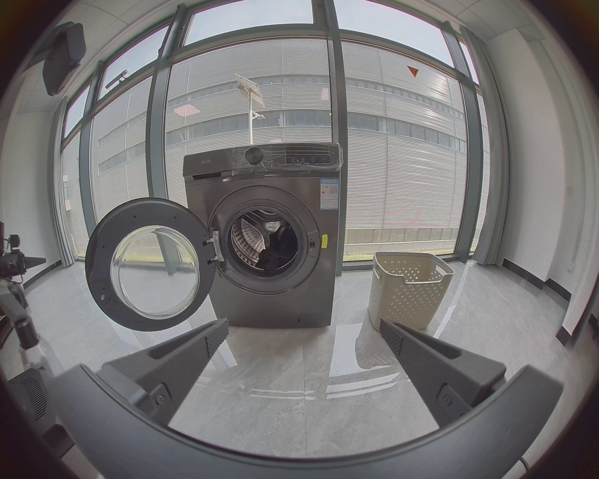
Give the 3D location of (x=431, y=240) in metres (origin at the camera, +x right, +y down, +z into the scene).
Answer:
(1.300, 0.014, 1.327)

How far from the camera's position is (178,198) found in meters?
1.173

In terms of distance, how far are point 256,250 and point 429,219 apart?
1506 millimetres

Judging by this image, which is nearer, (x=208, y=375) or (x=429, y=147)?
(x=208, y=375)

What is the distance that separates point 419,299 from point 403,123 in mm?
1246

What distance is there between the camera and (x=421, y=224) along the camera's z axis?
49.55 inches

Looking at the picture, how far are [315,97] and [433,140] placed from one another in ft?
3.405

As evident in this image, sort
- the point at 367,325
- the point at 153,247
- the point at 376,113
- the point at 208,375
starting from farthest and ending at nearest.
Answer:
the point at 376,113 > the point at 367,325 > the point at 208,375 > the point at 153,247

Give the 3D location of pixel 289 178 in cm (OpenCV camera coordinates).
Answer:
(-3.4, -20.7, 53.1)

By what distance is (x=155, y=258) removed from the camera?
1.304ft

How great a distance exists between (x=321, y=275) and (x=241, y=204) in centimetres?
42.1

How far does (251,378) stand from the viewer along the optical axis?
504mm

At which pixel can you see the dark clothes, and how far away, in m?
[270, 252], 0.708 m

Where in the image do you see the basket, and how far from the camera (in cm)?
[408, 288], 59.9 cm

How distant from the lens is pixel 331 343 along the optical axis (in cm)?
67.6

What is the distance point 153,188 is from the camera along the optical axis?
0.988 meters

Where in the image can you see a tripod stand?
(15, 299)

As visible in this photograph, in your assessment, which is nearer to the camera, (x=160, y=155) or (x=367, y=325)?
(x=367, y=325)

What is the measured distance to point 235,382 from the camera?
482 millimetres

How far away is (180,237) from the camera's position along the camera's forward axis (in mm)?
465
